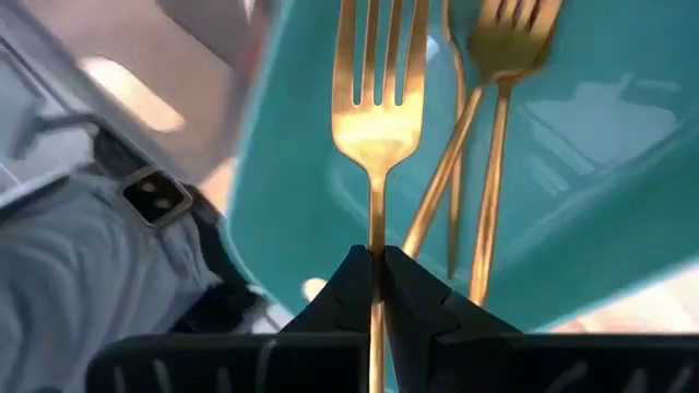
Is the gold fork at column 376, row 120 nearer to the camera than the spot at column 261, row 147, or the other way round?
the gold fork at column 376, row 120
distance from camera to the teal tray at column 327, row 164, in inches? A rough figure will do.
~8 inches
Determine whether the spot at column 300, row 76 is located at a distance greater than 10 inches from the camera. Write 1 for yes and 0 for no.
0
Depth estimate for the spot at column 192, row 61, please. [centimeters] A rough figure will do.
~22 centimeters
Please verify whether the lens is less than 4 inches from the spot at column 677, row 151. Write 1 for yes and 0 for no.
0
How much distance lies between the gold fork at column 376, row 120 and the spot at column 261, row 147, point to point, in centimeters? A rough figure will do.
~6 centimeters
